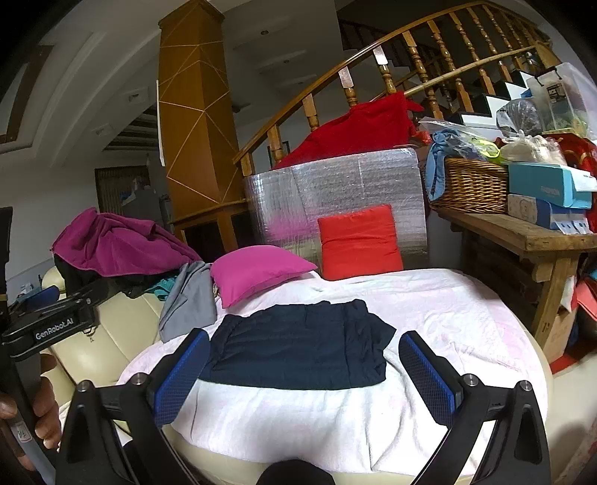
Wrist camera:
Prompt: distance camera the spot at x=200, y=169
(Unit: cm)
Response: Approximately 111.8 cm.

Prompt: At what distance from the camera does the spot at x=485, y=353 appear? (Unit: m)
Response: Approximately 0.368 m.

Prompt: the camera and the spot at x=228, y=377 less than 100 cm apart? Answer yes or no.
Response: Yes.

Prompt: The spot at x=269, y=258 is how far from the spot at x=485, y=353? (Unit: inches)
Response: Approximately 32.1 in.

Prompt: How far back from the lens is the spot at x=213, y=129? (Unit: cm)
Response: Approximately 108.9 cm.

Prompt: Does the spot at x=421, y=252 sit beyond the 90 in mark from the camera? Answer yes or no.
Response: No.

